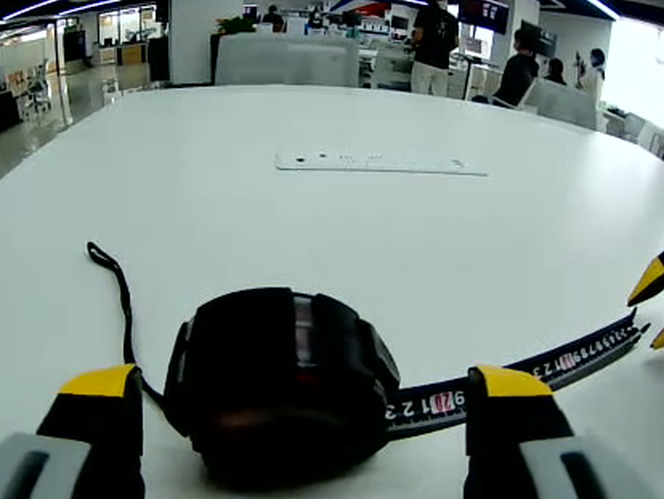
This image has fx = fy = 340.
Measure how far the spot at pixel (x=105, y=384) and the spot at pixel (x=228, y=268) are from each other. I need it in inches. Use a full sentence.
In the real scene, the spot at pixel (x=105, y=384) and the spot at pixel (x=228, y=268) are separated by 6.7 in, point to point.

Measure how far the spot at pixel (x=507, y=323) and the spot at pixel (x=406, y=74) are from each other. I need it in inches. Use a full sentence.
In the real scene, the spot at pixel (x=507, y=323) and the spot at pixel (x=406, y=74) are separated by 130.0 in, point to point.

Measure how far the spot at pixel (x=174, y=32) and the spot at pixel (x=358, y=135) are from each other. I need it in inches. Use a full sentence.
In the real scene, the spot at pixel (x=174, y=32) and the spot at pixel (x=358, y=135) are separated by 199.9 in, point to point.

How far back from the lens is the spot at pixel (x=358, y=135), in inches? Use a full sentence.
The range from the camera to the spot at pixel (x=358, y=135) is 20.6 in.

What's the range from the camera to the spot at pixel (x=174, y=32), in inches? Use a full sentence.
The picture puts the spot at pixel (x=174, y=32) at a depth of 152.4 in.

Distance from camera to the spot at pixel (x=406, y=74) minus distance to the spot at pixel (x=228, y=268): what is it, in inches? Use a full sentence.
How much farther the spot at pixel (x=406, y=74) is than the spot at pixel (x=228, y=268) from the camera: 106.5 in.

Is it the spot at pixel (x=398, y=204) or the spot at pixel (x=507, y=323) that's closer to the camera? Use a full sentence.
From the camera's viewpoint, the closer of the spot at pixel (x=398, y=204) and the spot at pixel (x=507, y=323) is the spot at pixel (x=507, y=323).

